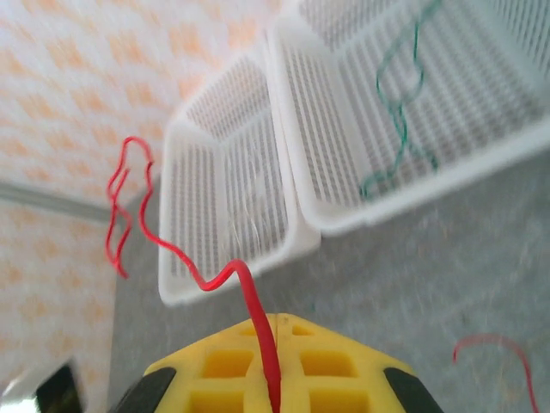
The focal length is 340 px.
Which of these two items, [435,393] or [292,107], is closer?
[435,393]

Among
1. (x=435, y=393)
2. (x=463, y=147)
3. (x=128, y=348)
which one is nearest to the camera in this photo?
(x=435, y=393)

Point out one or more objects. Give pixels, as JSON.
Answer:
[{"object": "red cable", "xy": [207, 286]}]

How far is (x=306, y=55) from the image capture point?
1.570 feet

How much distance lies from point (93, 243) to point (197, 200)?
47.6cm

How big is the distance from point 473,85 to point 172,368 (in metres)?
0.40

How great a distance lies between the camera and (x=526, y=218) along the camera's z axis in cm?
29.7

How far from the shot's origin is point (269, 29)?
18.52 inches

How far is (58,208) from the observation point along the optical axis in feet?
2.75

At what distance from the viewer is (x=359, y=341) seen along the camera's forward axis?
37.1 centimetres

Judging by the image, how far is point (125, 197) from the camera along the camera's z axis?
2.928ft

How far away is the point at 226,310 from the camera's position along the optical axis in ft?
1.74

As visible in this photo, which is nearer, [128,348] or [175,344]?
[175,344]

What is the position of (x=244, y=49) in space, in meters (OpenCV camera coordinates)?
(-0.052, -0.236, 0.513)

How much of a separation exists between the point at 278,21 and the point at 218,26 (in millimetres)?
109

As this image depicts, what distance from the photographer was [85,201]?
0.88m

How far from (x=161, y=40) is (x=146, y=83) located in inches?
3.68

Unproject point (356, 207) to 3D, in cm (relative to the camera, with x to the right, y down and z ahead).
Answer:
(8.7, 0.5, 37.6)
